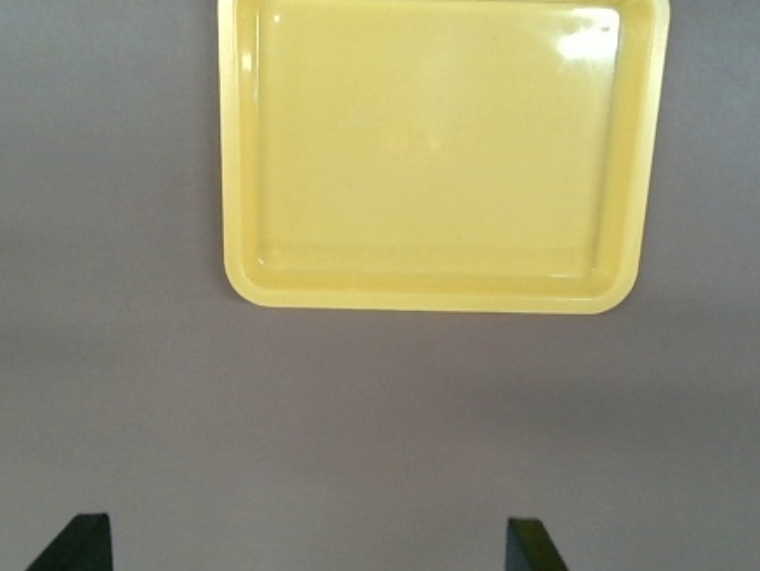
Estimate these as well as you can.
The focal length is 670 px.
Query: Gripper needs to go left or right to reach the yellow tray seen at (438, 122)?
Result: I'd say right.
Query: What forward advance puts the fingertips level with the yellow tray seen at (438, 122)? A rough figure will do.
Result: Approximately 39 centimetres.
